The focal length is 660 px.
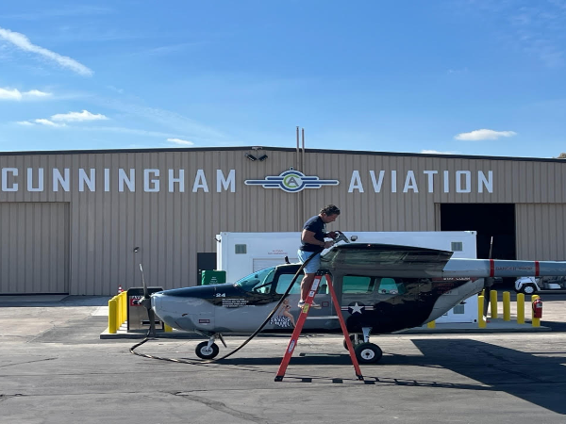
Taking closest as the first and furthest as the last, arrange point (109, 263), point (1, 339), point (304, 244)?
point (304, 244)
point (1, 339)
point (109, 263)

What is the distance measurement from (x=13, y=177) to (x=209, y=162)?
28.5ft

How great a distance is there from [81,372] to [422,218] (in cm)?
2215

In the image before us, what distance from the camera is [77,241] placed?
29.9 metres

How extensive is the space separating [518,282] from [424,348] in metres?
19.6

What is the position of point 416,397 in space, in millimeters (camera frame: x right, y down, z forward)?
(1751, 2432, 8567)

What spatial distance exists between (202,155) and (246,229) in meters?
3.90

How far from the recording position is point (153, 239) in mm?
29856

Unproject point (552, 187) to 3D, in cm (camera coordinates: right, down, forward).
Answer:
(1299, -121, 3122)

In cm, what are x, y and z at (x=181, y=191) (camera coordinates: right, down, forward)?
(-457, -92, 2997)

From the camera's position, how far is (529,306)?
24.6m

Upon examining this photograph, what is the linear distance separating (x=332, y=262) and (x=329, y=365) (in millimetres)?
1832

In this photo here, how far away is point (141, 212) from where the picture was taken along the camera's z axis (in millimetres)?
29880

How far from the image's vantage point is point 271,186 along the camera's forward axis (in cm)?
2990

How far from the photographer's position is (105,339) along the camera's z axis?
51.4 ft

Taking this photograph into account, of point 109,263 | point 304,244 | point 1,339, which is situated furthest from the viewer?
point 109,263

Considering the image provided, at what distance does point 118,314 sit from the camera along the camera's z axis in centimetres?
1671

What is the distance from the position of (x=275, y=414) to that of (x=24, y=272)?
25.6 m

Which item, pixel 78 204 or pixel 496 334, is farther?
pixel 78 204

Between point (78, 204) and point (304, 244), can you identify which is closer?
point (304, 244)

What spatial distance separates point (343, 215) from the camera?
30073 millimetres

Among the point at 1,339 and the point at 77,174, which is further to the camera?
the point at 77,174

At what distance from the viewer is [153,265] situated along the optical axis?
97.6 ft
